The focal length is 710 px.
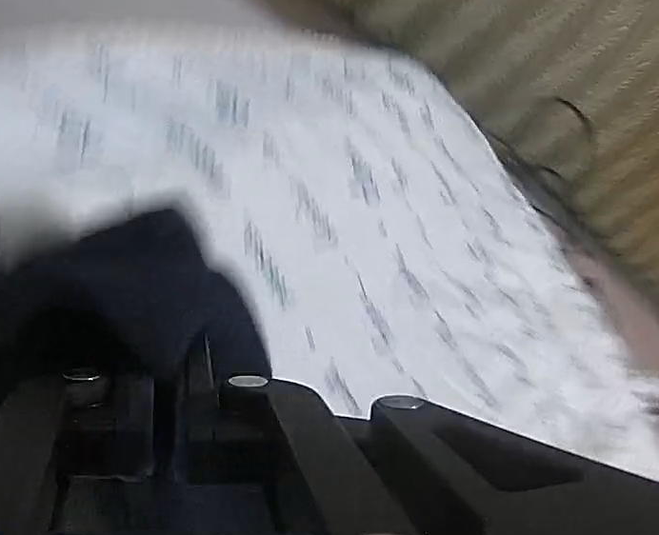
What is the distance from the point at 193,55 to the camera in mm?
368

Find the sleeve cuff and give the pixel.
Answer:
(111,292)

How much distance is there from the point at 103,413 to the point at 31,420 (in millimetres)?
15

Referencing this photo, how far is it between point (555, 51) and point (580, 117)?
0.125 metres

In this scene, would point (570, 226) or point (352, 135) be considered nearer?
point (352, 135)

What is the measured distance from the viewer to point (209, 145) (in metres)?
0.320

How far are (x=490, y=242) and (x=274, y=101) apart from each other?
9.34 inches

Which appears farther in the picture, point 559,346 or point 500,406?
point 559,346

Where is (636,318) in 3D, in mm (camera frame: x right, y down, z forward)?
(534, 98, 1145)

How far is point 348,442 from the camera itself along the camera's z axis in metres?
0.090

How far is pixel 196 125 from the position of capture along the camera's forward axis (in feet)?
1.050

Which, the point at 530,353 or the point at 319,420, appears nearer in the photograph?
the point at 319,420

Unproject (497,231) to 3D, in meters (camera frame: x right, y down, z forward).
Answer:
(0.139, -0.027, 0.576)

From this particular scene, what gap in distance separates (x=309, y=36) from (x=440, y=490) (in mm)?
767

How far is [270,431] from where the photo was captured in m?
0.099

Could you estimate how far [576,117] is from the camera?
0.920m

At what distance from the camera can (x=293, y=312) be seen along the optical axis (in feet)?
0.987

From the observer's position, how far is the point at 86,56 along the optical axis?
0.953 feet
